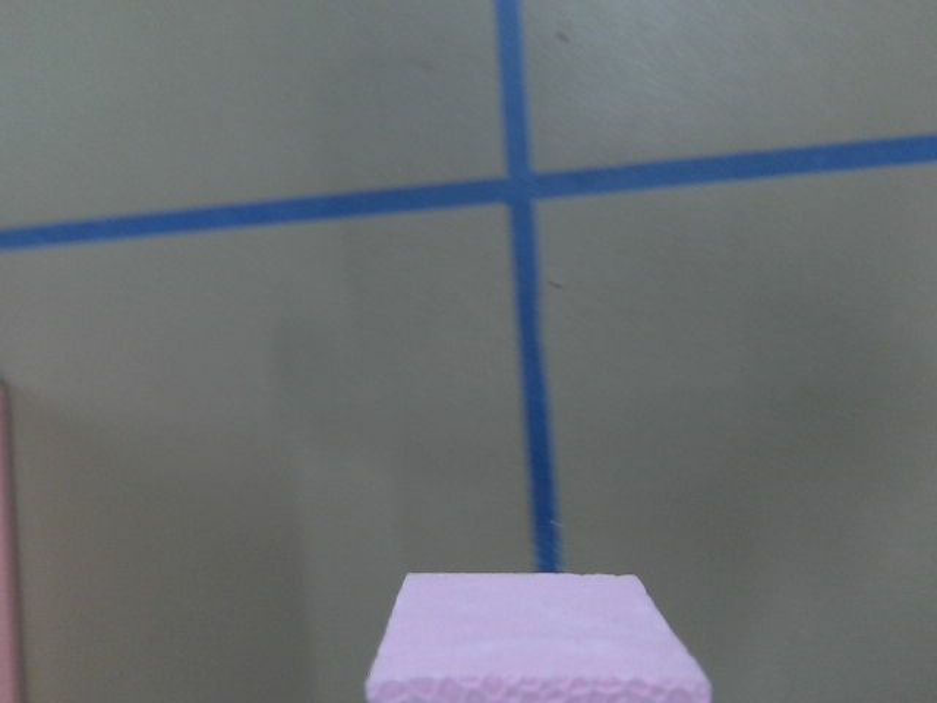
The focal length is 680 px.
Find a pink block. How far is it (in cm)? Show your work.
Pixel: (470, 637)
Edges: (384, 638), (677, 638)
Span in pixels = 677 - 384 = 293 px
Actual span ≈ 5.0 cm
Depth = focal length * actual span / span in pixels = 680 * 5.0 / 293 = 11.6 cm
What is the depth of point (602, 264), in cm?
29.1
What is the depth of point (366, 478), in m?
0.311
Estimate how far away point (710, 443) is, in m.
0.279
